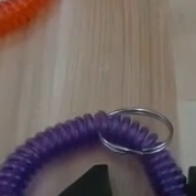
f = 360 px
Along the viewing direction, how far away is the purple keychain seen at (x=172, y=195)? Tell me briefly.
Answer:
Somewhere near 90 mm.
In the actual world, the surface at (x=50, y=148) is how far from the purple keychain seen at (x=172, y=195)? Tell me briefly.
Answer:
Approximately 35 mm.
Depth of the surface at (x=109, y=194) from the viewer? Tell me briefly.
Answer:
Close to 96 mm.
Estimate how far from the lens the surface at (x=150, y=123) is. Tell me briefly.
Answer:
105 mm or so.
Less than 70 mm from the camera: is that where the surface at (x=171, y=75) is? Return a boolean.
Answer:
False
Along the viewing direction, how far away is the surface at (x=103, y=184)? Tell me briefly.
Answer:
Roughly 92 mm from the viewpoint.
